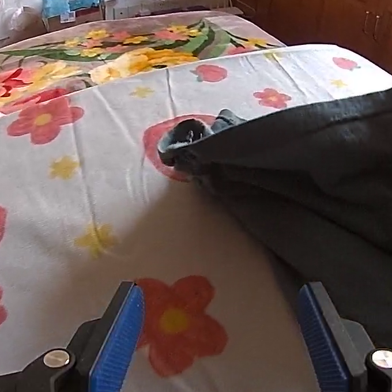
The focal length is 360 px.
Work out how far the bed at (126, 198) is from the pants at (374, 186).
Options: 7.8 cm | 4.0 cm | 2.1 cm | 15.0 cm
15.0 cm
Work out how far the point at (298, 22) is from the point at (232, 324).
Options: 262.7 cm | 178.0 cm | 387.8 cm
178.0 cm
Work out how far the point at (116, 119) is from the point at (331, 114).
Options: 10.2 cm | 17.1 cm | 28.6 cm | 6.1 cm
17.1 cm
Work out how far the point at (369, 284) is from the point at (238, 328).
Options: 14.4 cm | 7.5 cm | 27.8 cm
7.5 cm
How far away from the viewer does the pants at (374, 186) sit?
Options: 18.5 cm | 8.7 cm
18.5 cm
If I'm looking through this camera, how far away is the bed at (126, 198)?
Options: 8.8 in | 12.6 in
8.8 in
